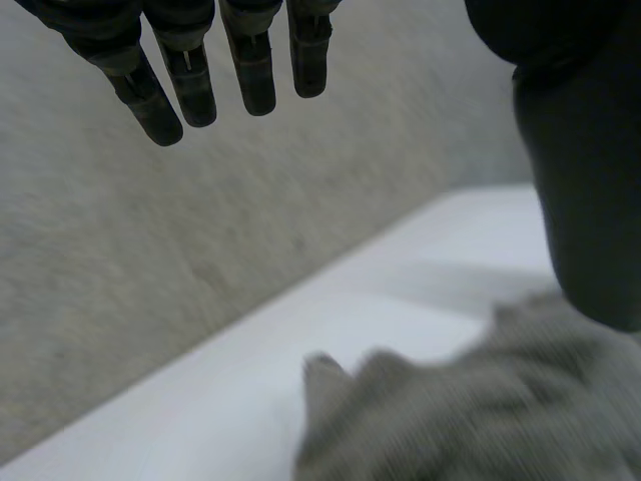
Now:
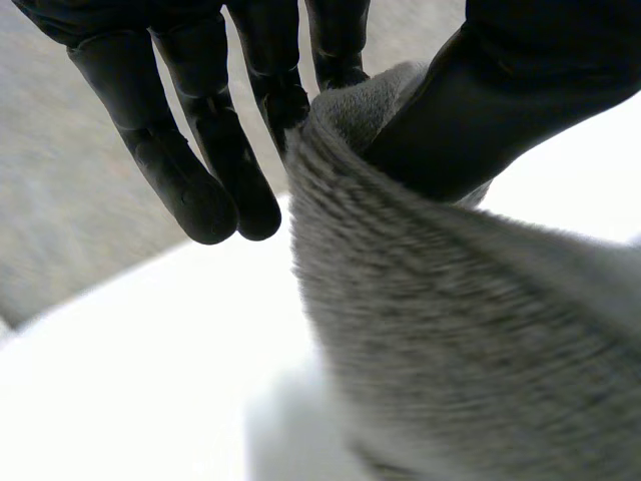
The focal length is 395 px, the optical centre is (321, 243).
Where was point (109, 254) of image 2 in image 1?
out of view
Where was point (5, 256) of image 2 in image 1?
out of view
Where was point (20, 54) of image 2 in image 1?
out of view
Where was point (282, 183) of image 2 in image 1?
[169, 363]
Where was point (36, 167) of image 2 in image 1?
out of view
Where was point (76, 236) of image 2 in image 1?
out of view
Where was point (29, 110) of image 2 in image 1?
out of view
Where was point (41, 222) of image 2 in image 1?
out of view
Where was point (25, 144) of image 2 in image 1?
out of view
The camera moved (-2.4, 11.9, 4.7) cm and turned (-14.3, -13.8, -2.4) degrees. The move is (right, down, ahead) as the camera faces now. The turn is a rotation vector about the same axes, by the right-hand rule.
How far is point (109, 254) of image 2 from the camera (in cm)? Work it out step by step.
Same point in image 1: out of view, so can't triangulate
Depth by eye ≈ 60.8 cm
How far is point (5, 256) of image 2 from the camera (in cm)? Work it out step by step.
Same point in image 1: out of view, so can't triangulate
Depth by eye ≈ 56.6 cm
